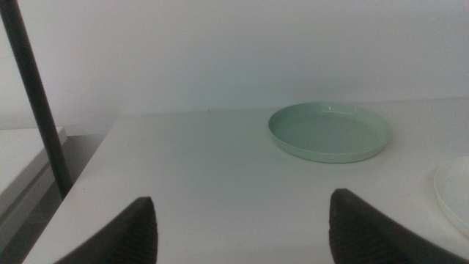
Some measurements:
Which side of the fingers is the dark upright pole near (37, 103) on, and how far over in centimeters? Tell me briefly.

Close to 22.7 cm to the left.

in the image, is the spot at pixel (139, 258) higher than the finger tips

No.

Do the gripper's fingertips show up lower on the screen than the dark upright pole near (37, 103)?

Yes.

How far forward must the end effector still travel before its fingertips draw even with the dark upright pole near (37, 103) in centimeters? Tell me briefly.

Estimated 26.4 cm.

